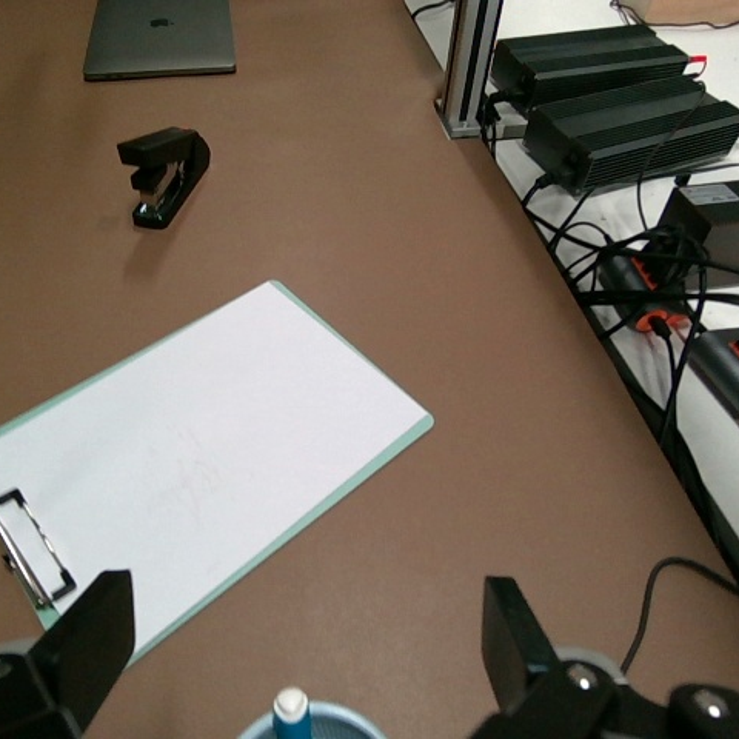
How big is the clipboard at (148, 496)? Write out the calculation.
Real span ≈ 30.6 cm
Edge pixels: (16, 573), (373, 366)
Span in the image = √((373 − 16)² + (573 − 366)²) = 413 px
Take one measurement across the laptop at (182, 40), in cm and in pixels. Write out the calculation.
Real span ≈ 21.2 cm
Edge pixels: (90, 40), (233, 40)
Span in the image = 233 − 90 = 143 px
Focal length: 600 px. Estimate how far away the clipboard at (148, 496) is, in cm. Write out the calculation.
Distance from the camera = focal length × real span ÷ span in the image = 600 × 30.6 ÷ 413 = 44.5 cm
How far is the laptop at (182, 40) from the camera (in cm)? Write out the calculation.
Distance from the camera = focal length × real span ÷ span in the image = 600 × 21.2 ÷ 143 = 89.0 cm
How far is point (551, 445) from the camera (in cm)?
47.9
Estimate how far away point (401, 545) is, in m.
0.423
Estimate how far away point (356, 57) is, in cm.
89.9
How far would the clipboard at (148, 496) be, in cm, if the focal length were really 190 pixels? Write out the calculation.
Distance from the camera = focal length × real span ÷ span in the image = 190 × 30.6 ÷ 413 = 14.1 cm
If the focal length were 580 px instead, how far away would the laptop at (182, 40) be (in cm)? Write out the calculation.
Distance from the camera = focal length × real span ÷ span in the image = 580 × 21.2 ÷ 143 = 86.0 cm
